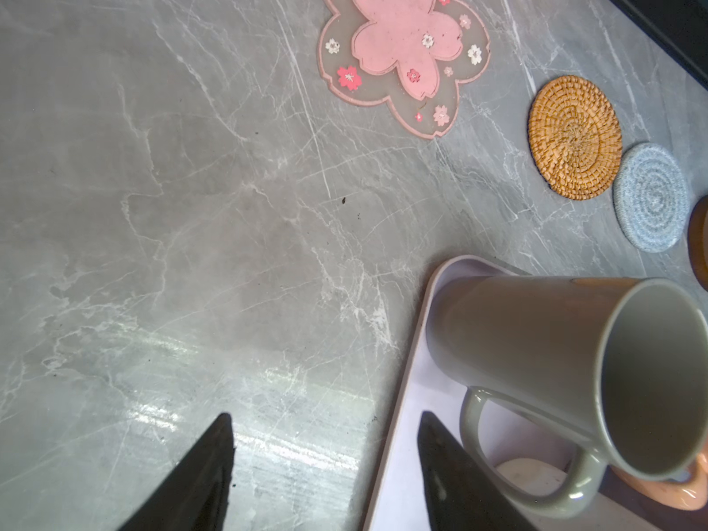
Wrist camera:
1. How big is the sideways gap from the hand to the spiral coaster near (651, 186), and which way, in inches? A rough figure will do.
Right 13 inches.
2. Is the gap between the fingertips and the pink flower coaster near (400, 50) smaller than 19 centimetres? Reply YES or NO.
NO.
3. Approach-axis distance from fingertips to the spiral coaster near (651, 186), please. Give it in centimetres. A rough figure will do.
24 centimetres.
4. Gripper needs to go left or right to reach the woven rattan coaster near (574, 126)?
Right.
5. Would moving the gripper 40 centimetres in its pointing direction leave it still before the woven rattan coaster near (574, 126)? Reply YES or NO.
NO.
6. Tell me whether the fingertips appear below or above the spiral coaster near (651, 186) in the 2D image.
Below.
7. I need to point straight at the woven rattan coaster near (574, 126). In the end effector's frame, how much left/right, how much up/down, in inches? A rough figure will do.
Right 9 inches and up 3 inches.
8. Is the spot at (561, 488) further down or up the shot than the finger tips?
Down.
